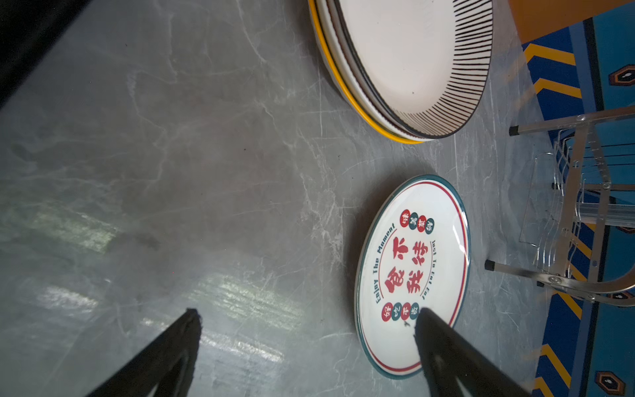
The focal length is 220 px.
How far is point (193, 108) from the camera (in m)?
0.14
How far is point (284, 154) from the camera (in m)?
0.17
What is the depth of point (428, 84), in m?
0.21
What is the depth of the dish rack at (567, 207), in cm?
30.6
